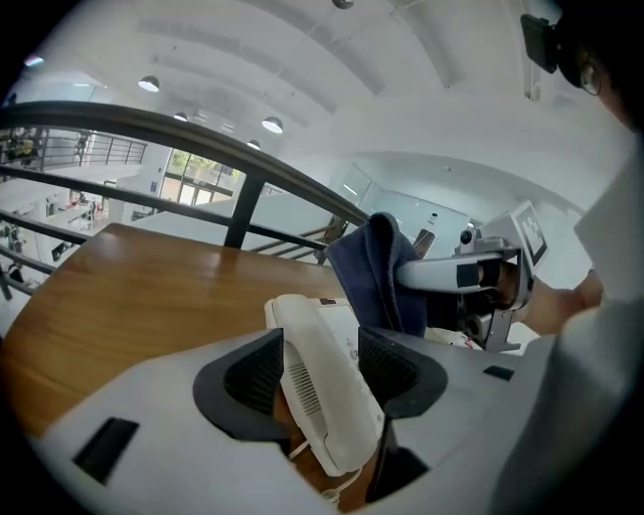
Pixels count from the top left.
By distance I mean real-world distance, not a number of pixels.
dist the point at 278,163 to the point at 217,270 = 0.35 m.
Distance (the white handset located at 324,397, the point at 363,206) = 5.53 m.
